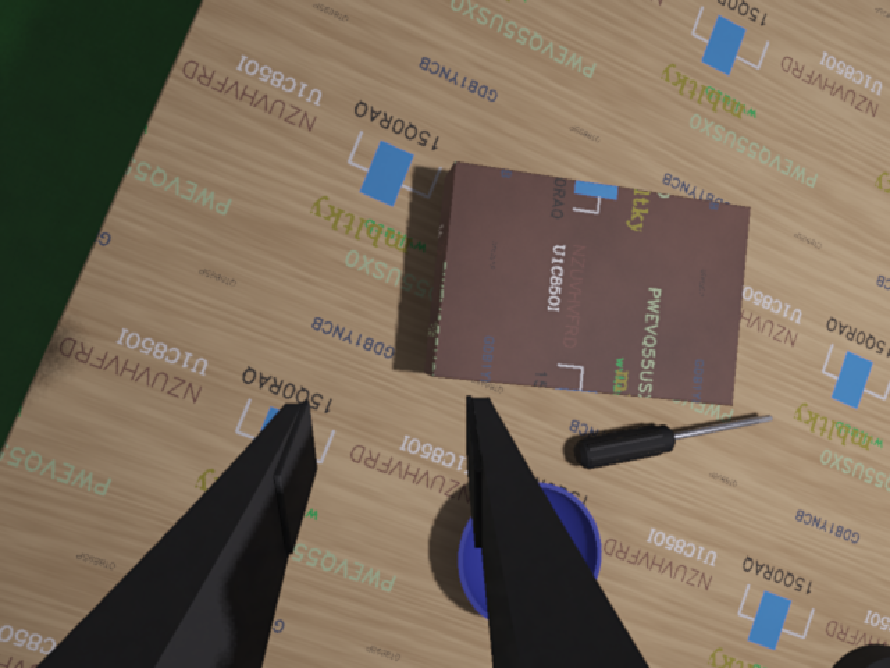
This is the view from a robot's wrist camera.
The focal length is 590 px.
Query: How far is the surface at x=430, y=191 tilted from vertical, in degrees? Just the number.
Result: 90
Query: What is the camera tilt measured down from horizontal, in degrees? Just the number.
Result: 81
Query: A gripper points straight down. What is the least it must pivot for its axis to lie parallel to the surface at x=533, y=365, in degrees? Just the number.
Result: 90
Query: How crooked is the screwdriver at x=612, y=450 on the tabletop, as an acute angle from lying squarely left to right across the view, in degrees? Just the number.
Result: 9
